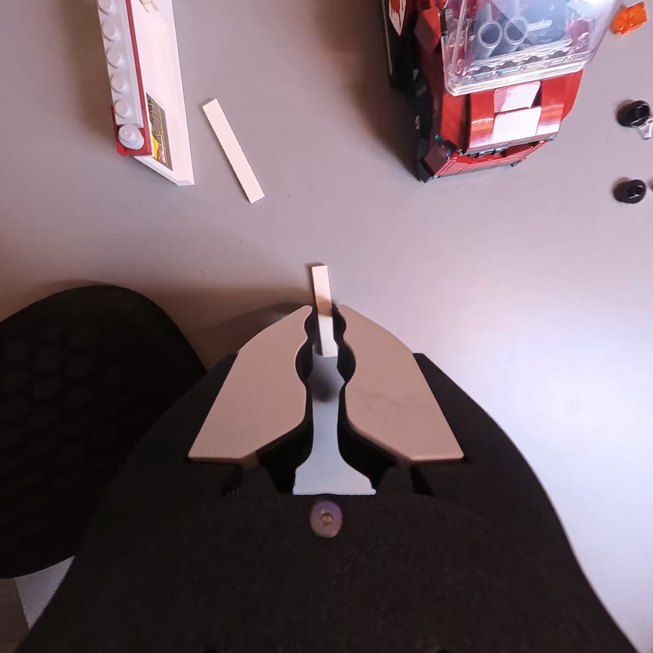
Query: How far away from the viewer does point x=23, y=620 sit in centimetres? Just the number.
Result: 18.2
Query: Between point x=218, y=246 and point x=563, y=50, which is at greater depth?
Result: point x=218, y=246
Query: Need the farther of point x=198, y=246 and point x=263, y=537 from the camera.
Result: point x=198, y=246
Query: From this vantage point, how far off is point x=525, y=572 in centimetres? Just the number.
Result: 4.3
